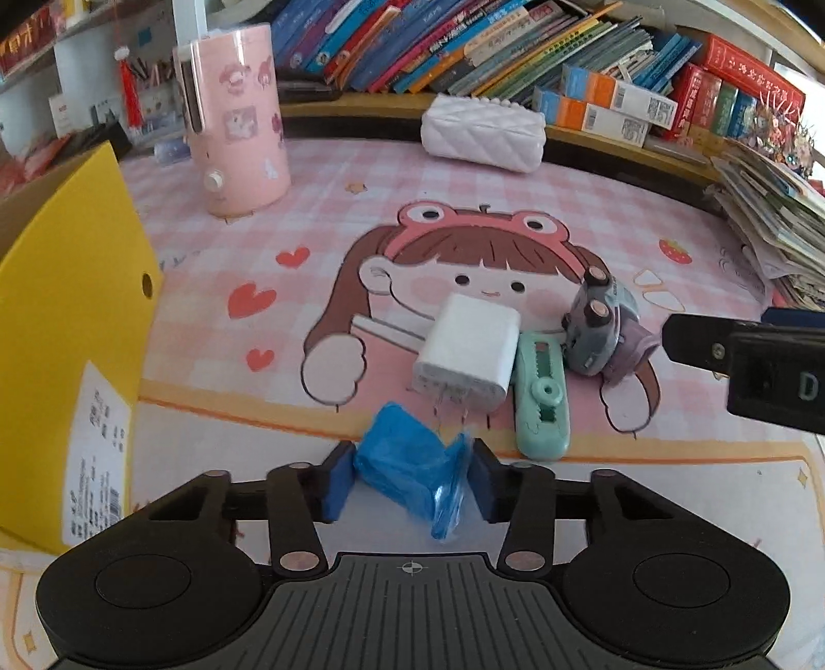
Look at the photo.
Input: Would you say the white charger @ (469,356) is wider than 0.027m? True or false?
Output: True.
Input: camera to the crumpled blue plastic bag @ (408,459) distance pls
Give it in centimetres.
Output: 13.7cm.
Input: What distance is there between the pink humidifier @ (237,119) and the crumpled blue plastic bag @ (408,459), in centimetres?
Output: 27.0cm.
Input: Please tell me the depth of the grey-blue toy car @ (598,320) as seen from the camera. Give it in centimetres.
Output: 17.0cm.
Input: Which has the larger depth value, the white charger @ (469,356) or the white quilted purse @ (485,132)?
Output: The white quilted purse.
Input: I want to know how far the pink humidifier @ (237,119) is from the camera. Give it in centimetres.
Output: 22.9cm.
